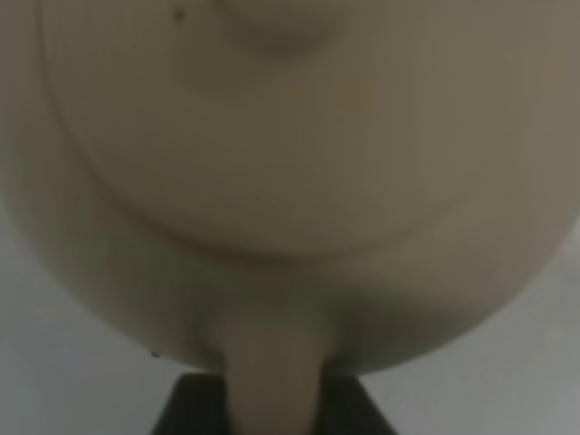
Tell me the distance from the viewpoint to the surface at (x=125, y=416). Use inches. 8.1 inches
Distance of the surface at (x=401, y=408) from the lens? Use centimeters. 20.6 centimeters
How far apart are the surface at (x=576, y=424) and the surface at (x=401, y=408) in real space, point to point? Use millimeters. 35 millimeters
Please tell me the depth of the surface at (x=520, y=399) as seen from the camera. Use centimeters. 20.1 centimeters
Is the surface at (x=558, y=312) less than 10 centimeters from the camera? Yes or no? no
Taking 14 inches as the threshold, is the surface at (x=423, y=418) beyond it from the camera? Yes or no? no
